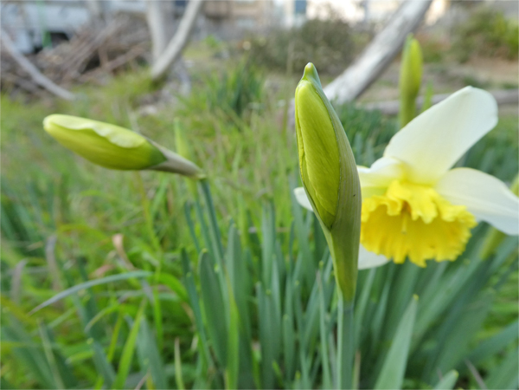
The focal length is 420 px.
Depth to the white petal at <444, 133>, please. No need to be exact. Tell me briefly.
Approximately 14 centimeters.
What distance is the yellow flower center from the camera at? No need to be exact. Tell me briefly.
Around 16 centimeters.
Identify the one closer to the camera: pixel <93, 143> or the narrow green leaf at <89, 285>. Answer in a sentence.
Pixel <93, 143> sits closer.
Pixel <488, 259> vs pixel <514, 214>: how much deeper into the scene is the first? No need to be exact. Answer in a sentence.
My estimate is 3 centimeters.
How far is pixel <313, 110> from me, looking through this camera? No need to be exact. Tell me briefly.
Close to 9 centimeters.
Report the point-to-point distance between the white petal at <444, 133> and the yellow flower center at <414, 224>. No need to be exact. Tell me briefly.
Somewhere around 4 centimeters.
